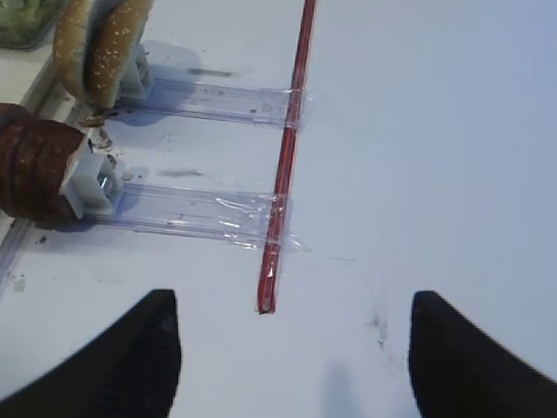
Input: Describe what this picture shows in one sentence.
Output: Two dark gripper fingers reach over a pale surface with a red strip, two clear plastic pieces, and some brown and tan rounded items that look like burger parts on the left.
Input: Tell me how far into the scene the red strip at (288, 137) sits, measured from the camera. [centimeters] Leave out the unit.
Output: 37.8
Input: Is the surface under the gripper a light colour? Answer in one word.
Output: Yes
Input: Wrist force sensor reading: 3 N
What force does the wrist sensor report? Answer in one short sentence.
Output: The wrist force sensor reports 3 N.
Input: Measure the straight-line distance from the red strip at (288, 137) to the patties at (22, 162). [centimeters] Leave out the unit.
Output: 18.1
Input: Which is at a greater distance from the camera, point (387, 31) or the patties at (22, 162)?
Output: point (387, 31)
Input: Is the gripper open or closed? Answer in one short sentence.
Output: The gripper is open.
